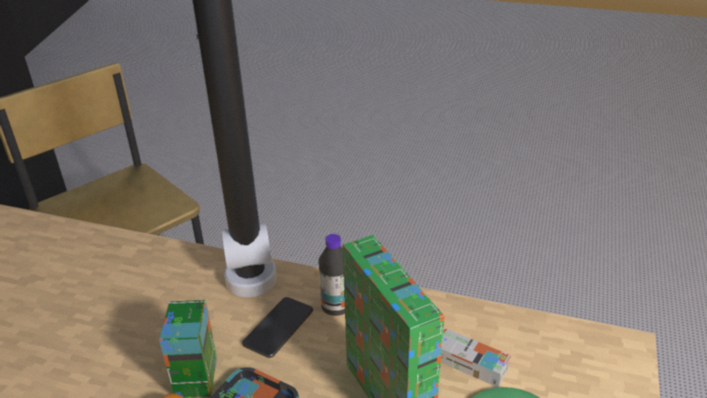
How far from the box at pixel 389,325 is the bottle at pixel 331,276 in cm? Return JSON.
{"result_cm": 31.6}
Depth ordering question: the bottle at pixel 331,276 in front of the box at pixel 389,325 relative to the camera? Return JSON.
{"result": false}
camera to the surface at 286,298 distance pls
Measure in cm. Return JSON.
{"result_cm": 136.8}
whats closer to the camera the surface at 553,238 or the surface at 364,376
Return JSON.
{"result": "surface at 364,376"}
